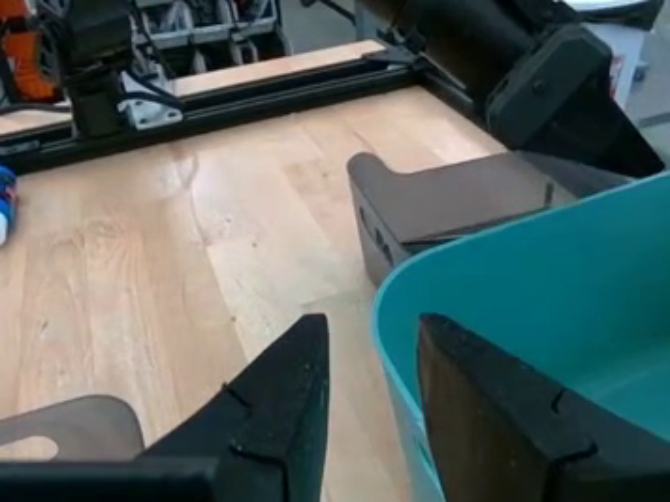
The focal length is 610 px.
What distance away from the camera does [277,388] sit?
7.4 cm

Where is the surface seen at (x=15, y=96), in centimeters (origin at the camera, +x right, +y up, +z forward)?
(-134.7, 65.1, 247.9)

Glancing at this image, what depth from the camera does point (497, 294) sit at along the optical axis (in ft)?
0.94

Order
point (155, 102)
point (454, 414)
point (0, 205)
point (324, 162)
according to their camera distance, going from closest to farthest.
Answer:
1. point (454, 414)
2. point (0, 205)
3. point (324, 162)
4. point (155, 102)

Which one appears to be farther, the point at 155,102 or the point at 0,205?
the point at 155,102

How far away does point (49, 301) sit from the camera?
44.0cm

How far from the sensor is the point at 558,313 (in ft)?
1.02

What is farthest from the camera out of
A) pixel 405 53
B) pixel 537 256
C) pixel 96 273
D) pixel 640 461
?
pixel 405 53

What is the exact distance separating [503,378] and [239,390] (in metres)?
0.03

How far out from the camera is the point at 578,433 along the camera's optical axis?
0.210 feet

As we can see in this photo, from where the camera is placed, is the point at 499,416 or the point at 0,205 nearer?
the point at 499,416

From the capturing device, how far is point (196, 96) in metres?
0.68

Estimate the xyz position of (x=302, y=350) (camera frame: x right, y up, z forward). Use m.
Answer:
(-0.005, -0.014, 0.087)

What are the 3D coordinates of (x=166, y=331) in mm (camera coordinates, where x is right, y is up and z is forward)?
(-114, -54, 407)

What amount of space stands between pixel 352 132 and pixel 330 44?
2.80 meters

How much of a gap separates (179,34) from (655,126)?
1.84 m

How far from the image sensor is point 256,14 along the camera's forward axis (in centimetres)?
219.9

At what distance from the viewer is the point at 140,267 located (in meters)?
0.47

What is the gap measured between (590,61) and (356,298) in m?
0.22

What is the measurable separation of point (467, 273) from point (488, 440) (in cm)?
20.3

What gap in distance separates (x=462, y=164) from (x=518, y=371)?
14.49 inches

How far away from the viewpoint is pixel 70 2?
0.52 metres

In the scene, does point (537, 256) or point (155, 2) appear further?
point (155, 2)
